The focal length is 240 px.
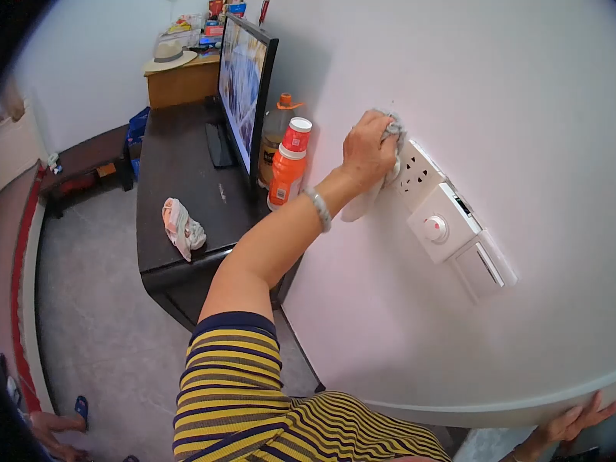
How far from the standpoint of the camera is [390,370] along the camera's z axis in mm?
512

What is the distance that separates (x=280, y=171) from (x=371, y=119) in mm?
356

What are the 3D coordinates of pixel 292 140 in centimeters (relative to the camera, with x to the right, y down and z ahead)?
(-4.2, -21.7, 54.2)

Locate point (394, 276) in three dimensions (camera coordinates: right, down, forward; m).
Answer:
(0.162, 0.086, 0.424)

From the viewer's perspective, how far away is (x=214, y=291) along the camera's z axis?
0.25 meters

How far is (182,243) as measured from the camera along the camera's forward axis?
1.822 feet

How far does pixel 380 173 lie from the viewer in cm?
31.9

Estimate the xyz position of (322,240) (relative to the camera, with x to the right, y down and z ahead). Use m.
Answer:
(0.042, 0.028, 0.675)

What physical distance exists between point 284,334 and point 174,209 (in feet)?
3.22

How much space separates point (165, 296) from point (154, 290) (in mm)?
38

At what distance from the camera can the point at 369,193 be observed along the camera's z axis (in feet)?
1.28

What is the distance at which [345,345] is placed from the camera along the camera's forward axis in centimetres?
69.6

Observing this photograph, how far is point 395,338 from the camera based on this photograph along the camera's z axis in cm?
46.6

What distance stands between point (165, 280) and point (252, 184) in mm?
363

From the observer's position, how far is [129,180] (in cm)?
126.4

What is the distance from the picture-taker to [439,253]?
30.0 cm

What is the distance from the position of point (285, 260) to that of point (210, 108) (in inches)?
42.00
